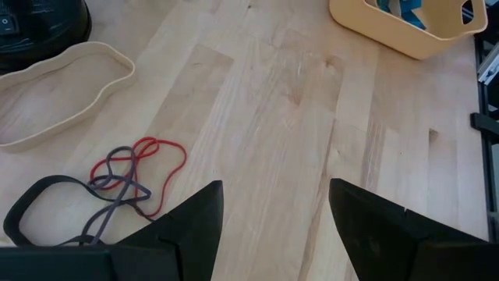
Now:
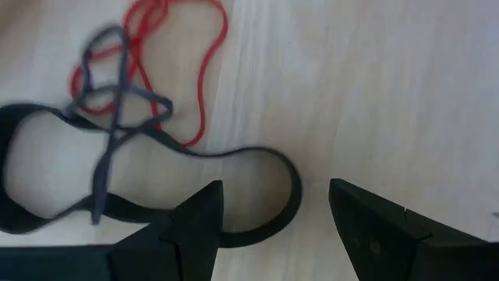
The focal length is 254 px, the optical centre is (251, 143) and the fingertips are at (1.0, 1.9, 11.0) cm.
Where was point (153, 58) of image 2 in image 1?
[143, 168]
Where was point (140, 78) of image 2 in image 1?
[134, 176]
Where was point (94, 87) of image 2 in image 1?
[107, 175]
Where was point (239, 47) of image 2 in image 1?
[189, 171]
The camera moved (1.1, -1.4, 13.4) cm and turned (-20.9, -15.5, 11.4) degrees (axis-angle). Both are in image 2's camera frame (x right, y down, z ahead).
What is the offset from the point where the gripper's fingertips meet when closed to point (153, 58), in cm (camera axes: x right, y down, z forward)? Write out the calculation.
Same point in image 1: (143, 168)
Lens distortion: small
With the camera's turn undone = (143, 168) rotated by (20.9, 15.5, -11.4) degrees = (214, 89)
Parallax in x = 214 - 153 = 61 px
Pixels from centre = 214 - 251 = -37 px
Depth = (focal length · move right - pixels from centre · move ahead) / parallax = (254 · 1.1 - (-37) · 13.4) / 61 = (279.4 - (-495.8)) / 61 = 775.2 / 61 = 12.7 cm
Right of the camera = (x - centre x) · depth / focal length = (153 - 251) · 12.7 / 254 = -4.9 cm
Down from the camera = (y - centre y) · depth / focal length = (58 - 143) · 12.7 / 254 = -4.2 cm
Offset = (right, down, depth) - fingertips = (-4.9, -4.2, 12.7) - (1.0, 1.9, 11.0) = (-5.9, -6.1, 1.7) cm
If I closed now, would that point be between the fingertips? no
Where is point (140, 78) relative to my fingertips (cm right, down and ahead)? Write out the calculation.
Same point in image 1: (134, 176)
Lens distortion: small
With the camera's turn undone = (134, 176) rotated by (20.9, 15.5, -11.4) degrees = (209, 98)
Parallax in x = 209 - 140 = 69 px
Pixels from centre = 209 - 251 = -42 px
Depth = (focal length · move right - pixels from centre · move ahead) / parallax = (254 · 1.1 - (-42) · 13.4) / 69 = (279.4 - (-562.8)) / 69 = 842.2 / 69 = 12.2 cm
Right of the camera = (x - centre x) · depth / focal length = (140 - 251) · 12.2 / 254 = -5.3 cm
Down from the camera = (y - centre y) · depth / focal length = (78 - 143) · 12.2 / 254 = -3.1 cm
Offset = (right, down, depth) - fingertips = (-5.3, -3.1, 12.2) - (1.0, 1.9, 11.0) = (-6.3, -5.0, 1.2) cm
If I closed now, would that point be between the fingertips? no
